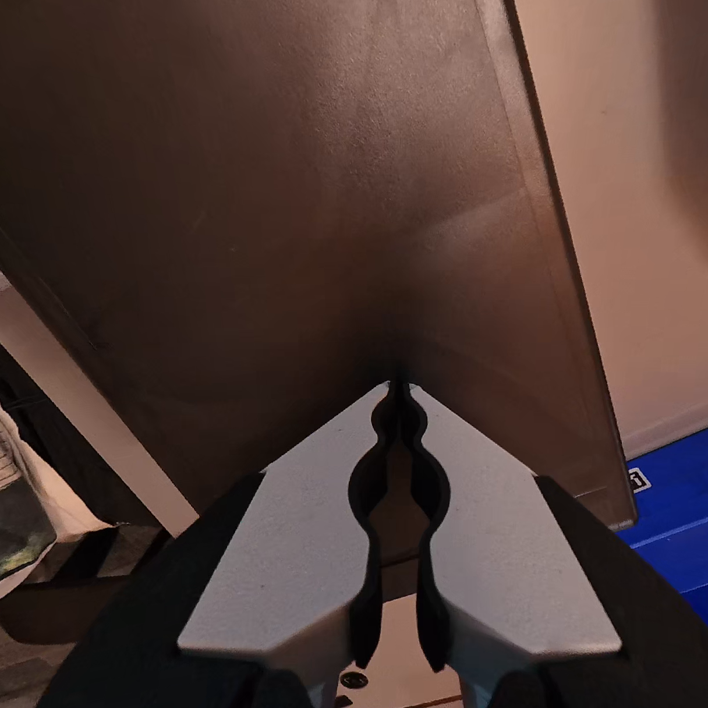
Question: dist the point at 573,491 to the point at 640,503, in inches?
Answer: Just about 9.1 inches.

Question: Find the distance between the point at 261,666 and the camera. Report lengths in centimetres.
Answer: Approximately 5.8 centimetres.

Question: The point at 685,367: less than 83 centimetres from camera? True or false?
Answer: true

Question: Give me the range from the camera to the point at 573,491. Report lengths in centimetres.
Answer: It's roughly 15.9 centimetres from the lens.

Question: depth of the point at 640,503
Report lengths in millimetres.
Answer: Estimated at 328 millimetres.

